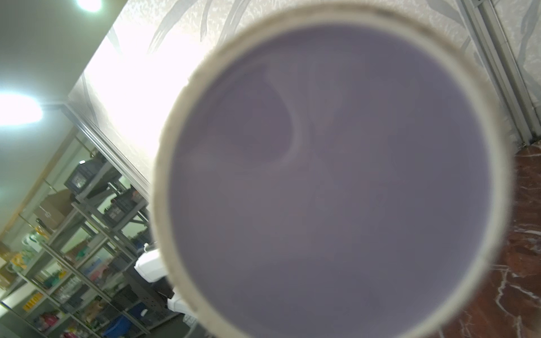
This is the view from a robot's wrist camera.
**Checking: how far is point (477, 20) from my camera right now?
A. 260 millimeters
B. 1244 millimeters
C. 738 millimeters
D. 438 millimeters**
D.

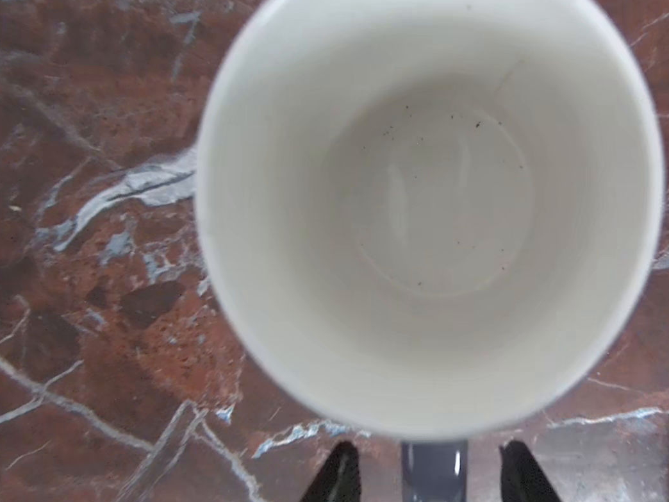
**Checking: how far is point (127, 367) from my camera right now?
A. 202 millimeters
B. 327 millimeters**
A.

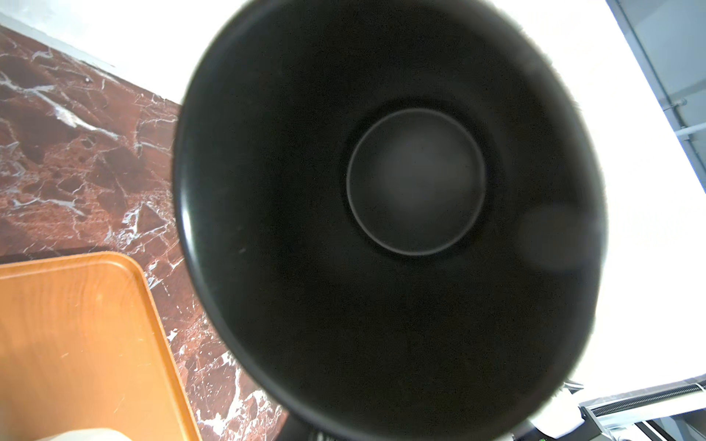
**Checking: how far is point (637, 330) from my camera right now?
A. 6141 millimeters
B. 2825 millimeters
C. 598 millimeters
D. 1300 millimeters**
C.

